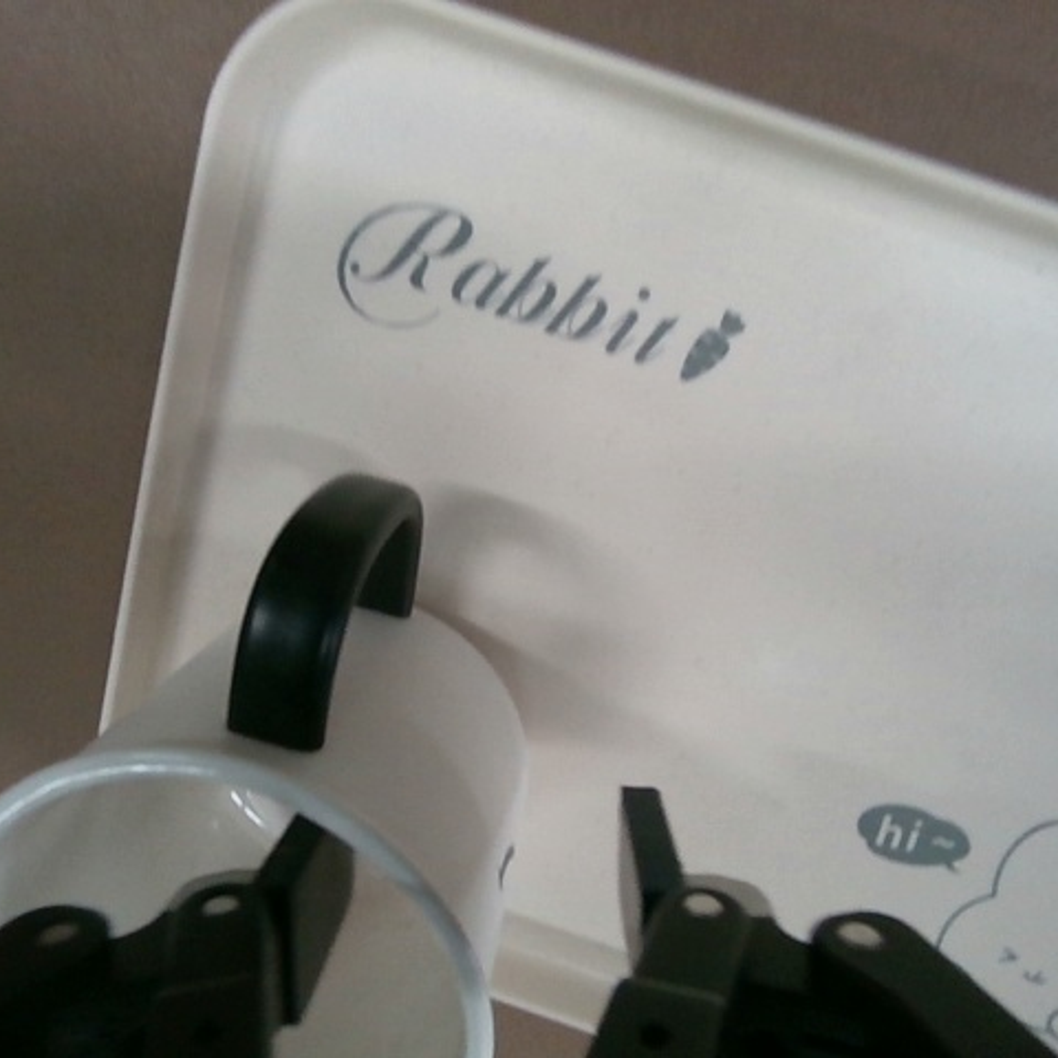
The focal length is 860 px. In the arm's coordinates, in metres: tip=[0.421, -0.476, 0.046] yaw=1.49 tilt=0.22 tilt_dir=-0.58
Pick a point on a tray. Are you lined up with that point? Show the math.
Tray: at (816, 446)
Going straight down, the gripper lands at: (482, 861)
Gap right in the picture: about 0.067 m
Gap up in the picture: about 0.073 m
Picture right, in the arm's axes = (cos(yaw), sin(yaw)) = (cos(1.49), sin(1.49)) = (0.081, 0.997)
Picture up, in the arm's axes = (-sin(yaw), cos(yaw)) = (-0.997, 0.081)
Move = gap right * picture right + gap up * picture up = 0.067 * (0.081, 0.997) + 0.073 * (-0.997, 0.081) = (-0.067, 0.073) m
Goal = tip + move = (0.421, -0.476) + (-0.067, 0.073) = (0.354, -0.403) m
Length of the move = sqrt((-0.067)^2 + 0.073^2) = 0.099 m
Lined up (within 0.02 m)? 0.099 >= 0.02, so no
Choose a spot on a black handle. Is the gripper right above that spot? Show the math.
Black handle: at (344, 552)
Going straight down, the gripper lands at: (482, 861)
Gap right in the picture: about -0.016 m
Gap up in the picture: about 0.069 m
Picture right, in the arm's axes = (cos(yaw), sin(yaw)) = (cos(1.49), sin(1.49)) = (0.081, 0.997)
Picture up, in the arm's axes = (-sin(yaw), cos(yaw)) = (-0.997, 0.081)
Move = gap right * picture right + gap up * picture up = -0.016 * (0.081, 0.997) + 0.069 * (-0.997, 0.081) = (-0.070, -0.010) m
Goal = tip + move = (0.421, -0.476) + (-0.070, -0.010) = (0.351, -0.486) m
Length of the move = sqrt((-0.070)^2 + (-0.010)^2) = 0.071 m
Lined up (within 0.02 m)? 0.071 >= 0.02, so no
